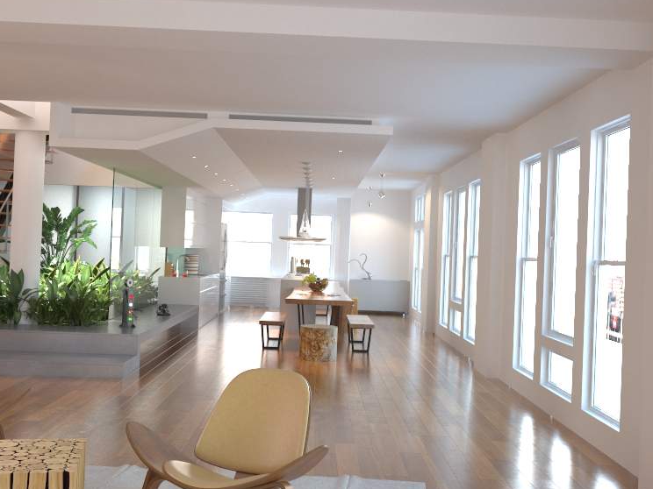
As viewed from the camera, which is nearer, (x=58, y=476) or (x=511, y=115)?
(x=58, y=476)

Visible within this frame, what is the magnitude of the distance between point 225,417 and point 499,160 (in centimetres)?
564

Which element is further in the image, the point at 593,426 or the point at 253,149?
the point at 253,149

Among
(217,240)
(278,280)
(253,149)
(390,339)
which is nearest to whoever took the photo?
(253,149)

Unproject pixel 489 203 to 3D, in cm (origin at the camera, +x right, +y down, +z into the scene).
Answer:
(184, -46, 875)

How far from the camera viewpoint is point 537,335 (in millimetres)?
7105

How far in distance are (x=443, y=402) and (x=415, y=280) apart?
367 inches

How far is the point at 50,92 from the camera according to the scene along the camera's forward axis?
7.25m

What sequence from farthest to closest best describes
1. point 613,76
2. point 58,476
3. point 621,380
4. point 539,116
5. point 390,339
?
point 390,339 → point 539,116 → point 613,76 → point 621,380 → point 58,476

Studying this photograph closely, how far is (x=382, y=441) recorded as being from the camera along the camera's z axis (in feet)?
18.1

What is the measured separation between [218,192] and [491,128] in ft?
21.8

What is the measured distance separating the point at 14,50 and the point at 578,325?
470 centimetres

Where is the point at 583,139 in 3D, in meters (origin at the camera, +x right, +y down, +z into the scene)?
(2.01, -0.82, 6.07)

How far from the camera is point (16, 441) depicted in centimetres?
318

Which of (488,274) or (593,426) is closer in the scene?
(593,426)

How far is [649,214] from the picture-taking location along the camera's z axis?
177 inches

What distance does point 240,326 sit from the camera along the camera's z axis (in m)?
13.1

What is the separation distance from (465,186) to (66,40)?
6883 millimetres

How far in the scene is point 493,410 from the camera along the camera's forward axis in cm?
676

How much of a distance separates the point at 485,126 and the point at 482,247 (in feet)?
5.08

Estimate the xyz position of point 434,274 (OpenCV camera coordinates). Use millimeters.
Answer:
(1839, 517, 13285)

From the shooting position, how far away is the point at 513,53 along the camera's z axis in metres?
4.89

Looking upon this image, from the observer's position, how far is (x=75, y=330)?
8391 mm
